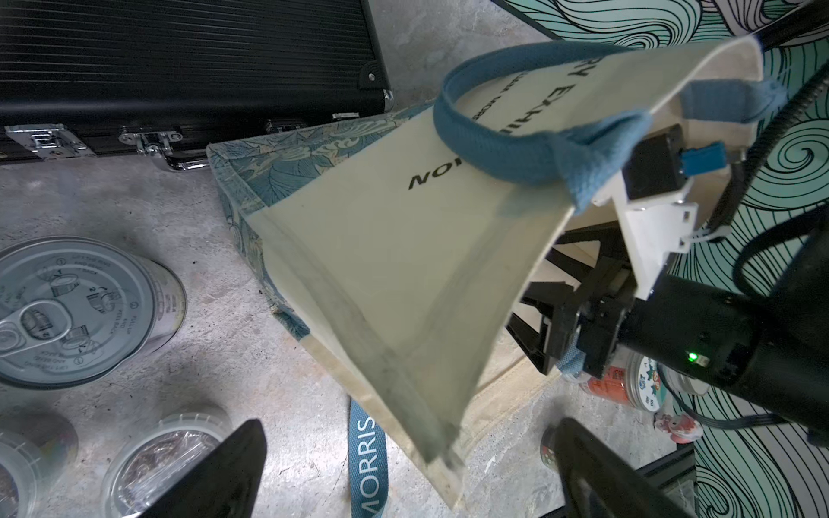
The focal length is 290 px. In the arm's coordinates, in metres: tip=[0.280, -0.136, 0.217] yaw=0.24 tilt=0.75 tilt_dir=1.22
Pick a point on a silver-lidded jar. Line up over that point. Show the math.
Silver-lidded jar: at (93, 304)
Spot straight below the gripper: (310, 348)
Offset right in the picture ≈ -0.126 m
Offset up in the picture ≈ 0.039 m
Picture right, in the arm's axes = (cos(yaw), sin(yaw)) = (cos(0.24), sin(0.24)) = (0.971, 0.238)
Picture up, in the arm's axes = (-sin(yaw), cos(yaw)) = (-0.238, 0.971)
Move = offset right × picture right + offset up × picture up = -0.126 × (0.971, 0.238) + 0.039 × (-0.238, 0.971) = (-0.132, 0.008) m
Target = tip + move = (0.280, -0.136) + (-0.132, 0.008) = (0.148, -0.128) m
Distance to move = √((-0.132)² + 0.008²) = 0.132 m
Lined up before the move (within 0.02 m)? 0.132 ≥ 0.02, so no
